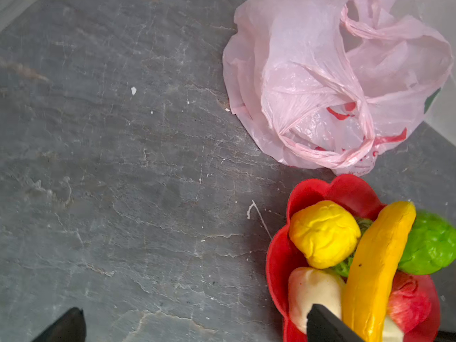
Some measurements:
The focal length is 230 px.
Question: If a gripper meant to grasp the leftmost of the yellow lemon or the green bumpy toy fruit located at (432, 245) in the image slipped onto the other one, which did it end up grasping?
Answer: The green bumpy toy fruit

Question: Which way do you tap the yellow lemon, right or left in this view, to open the gap between it and the green bumpy toy fruit located at (432, 245)?
Answer: Left

